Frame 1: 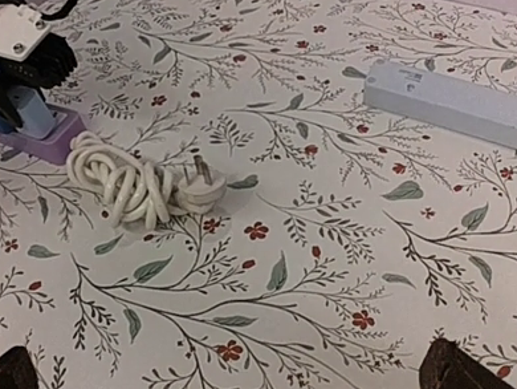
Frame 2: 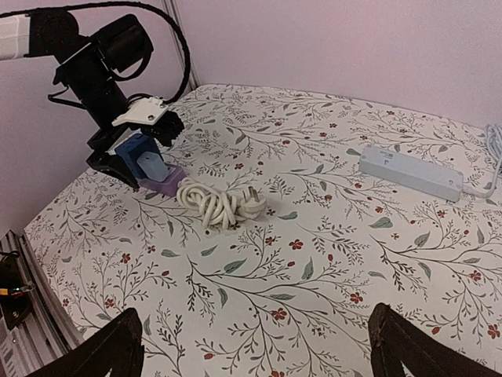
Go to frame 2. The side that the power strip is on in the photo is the right.
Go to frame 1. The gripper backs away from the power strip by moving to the left.
